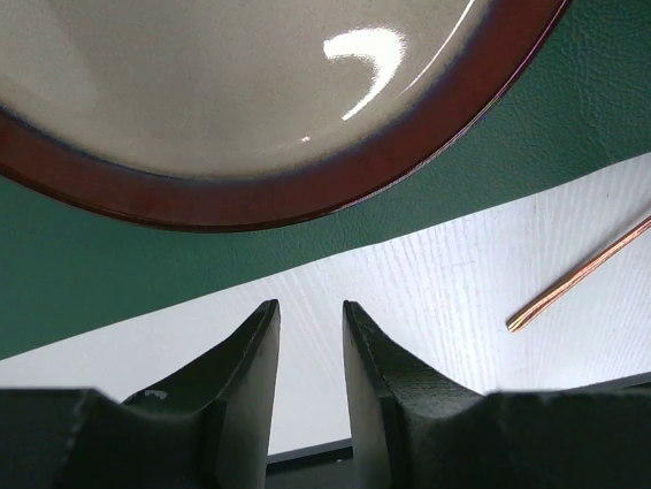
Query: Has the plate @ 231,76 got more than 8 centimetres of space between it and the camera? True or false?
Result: true
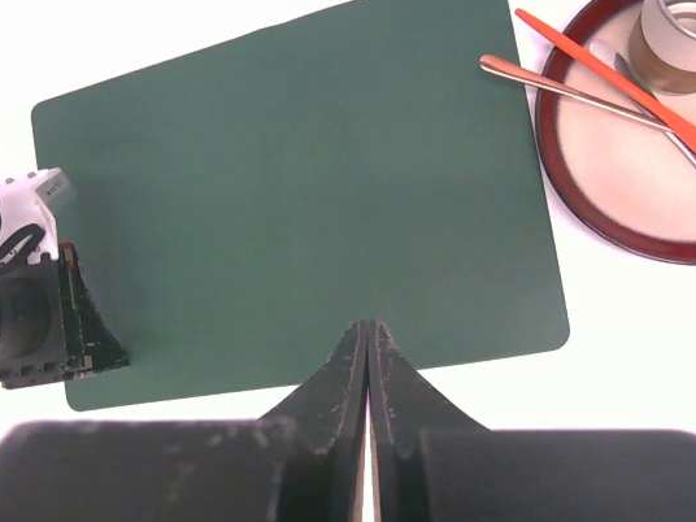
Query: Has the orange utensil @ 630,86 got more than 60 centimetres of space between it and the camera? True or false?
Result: false
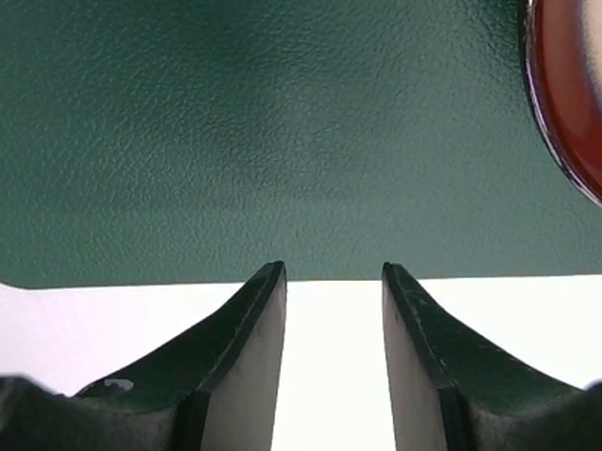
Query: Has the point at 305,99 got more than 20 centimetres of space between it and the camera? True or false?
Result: false
